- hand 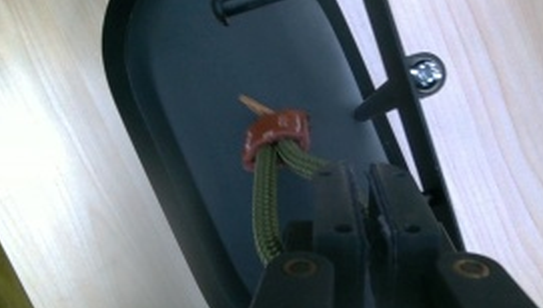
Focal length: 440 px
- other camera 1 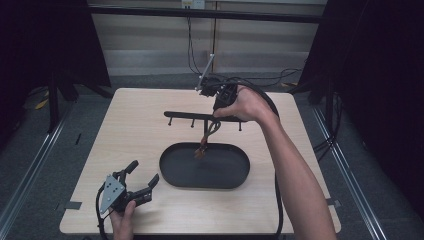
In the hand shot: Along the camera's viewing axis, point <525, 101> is 0.284 meters out.
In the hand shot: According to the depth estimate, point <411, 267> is 0.074 meters from the camera.
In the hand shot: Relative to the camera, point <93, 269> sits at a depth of 0.325 meters.
